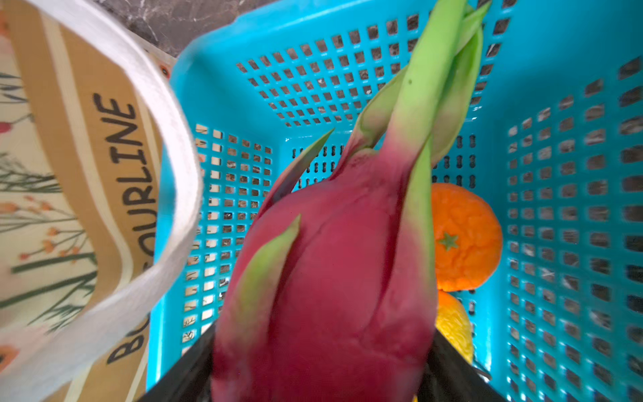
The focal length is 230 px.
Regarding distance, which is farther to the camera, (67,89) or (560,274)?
(67,89)

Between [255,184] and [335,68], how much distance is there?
124 mm

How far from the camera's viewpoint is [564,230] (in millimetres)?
118

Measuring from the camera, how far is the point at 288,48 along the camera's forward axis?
144mm

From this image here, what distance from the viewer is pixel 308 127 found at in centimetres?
22.2

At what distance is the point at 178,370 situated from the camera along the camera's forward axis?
65mm

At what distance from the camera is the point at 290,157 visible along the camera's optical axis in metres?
0.242

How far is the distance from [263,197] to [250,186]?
19mm

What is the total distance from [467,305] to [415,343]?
0.145 metres

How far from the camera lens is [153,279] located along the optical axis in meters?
0.104

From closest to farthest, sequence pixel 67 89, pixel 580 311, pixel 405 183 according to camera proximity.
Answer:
pixel 405 183 < pixel 580 311 < pixel 67 89

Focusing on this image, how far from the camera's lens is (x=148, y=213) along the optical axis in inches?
7.29

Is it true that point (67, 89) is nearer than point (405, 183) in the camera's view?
No

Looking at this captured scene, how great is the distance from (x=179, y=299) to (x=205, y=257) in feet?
0.104

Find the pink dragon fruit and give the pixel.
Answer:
(330,260)

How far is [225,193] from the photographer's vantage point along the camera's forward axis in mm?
192

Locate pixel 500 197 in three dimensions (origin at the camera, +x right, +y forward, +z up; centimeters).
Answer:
(13.4, 16.7, 0.2)

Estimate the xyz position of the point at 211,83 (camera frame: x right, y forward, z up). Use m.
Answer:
(-0.085, 0.173, 0.084)
